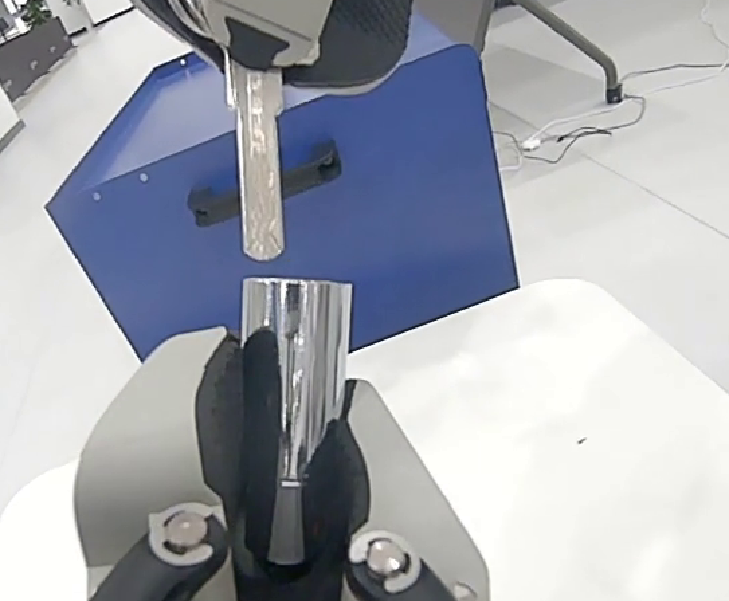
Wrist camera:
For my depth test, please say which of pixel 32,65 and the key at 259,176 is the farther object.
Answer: Pixel 32,65, it's more distant.
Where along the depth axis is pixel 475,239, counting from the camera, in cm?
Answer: 65.4 cm or so.
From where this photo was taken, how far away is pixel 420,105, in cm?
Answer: It's about 58.4 cm away.
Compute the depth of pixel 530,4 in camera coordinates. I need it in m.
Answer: 2.405 m, roughly.
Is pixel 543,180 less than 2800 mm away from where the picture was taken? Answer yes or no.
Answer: yes
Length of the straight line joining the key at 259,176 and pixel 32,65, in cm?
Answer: Roughly 791.5 cm.
